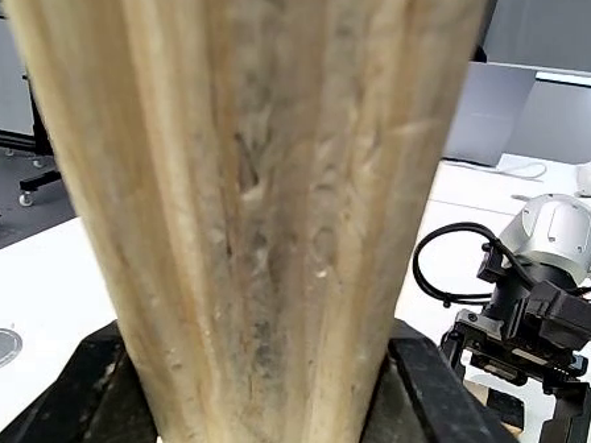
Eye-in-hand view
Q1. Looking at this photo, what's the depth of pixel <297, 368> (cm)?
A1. The camera sees pixel <297, 368> at a depth of 6.1 cm.

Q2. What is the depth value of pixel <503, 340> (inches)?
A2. Pixel <503, 340> appears at a camera distance of 10.8 in.

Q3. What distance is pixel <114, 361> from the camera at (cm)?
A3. Relative to the camera, pixel <114, 361> sits at a depth of 6.2 cm.

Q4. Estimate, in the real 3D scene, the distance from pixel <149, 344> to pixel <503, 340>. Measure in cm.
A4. As the crow flies, pixel <149, 344> to pixel <503, 340> is 27.8 cm.

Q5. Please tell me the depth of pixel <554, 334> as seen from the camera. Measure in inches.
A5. The depth of pixel <554, 334> is 9.8 in.

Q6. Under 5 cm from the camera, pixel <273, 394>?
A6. No

